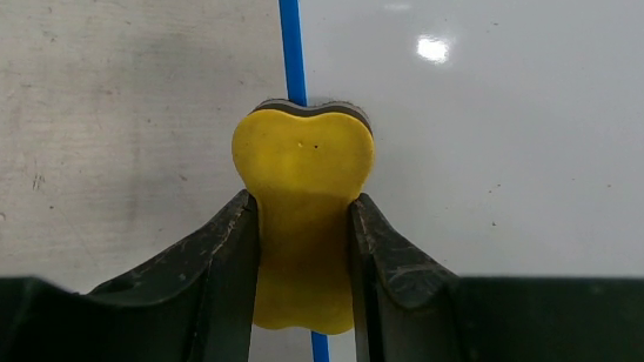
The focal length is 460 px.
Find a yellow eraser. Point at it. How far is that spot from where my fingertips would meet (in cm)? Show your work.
Where the fingertips would meet: at (305, 202), depth ≈ 14.9 cm
Yellow eraser: at (303, 205), depth ≈ 13.0 cm
Forward = object depth − fingertip depth = 13.0 − 14.9 = -1.9 cm
Right of the fingertips ≈ 0.0 cm
Down from the fingertips ≈ -0.1 cm
Distance = √(forward² + right² + down²) = √((-1.9)² + 0.0² + (-0.1)²) = 1.9 cm
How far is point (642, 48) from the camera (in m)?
0.141
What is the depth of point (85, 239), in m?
0.215
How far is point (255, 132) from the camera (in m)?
0.123
